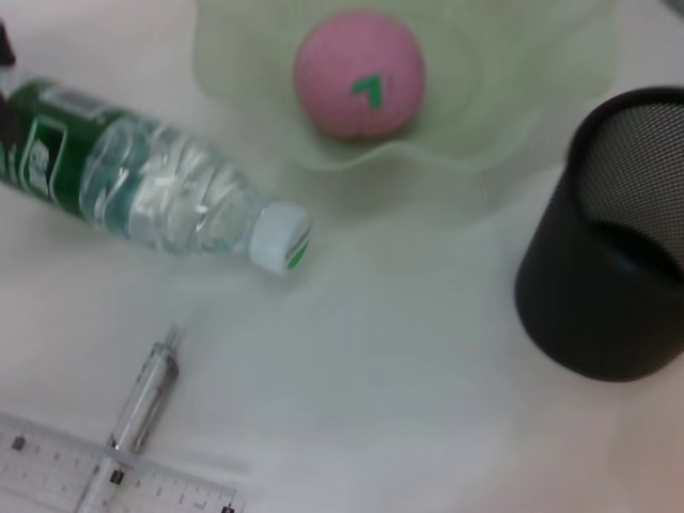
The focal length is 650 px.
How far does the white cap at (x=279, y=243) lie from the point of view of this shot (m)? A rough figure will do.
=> 0.28 m
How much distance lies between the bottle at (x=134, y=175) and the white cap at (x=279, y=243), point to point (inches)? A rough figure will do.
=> 3 in
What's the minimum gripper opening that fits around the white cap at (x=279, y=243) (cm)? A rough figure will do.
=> 3 cm
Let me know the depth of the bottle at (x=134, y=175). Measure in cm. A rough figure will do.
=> 29 cm
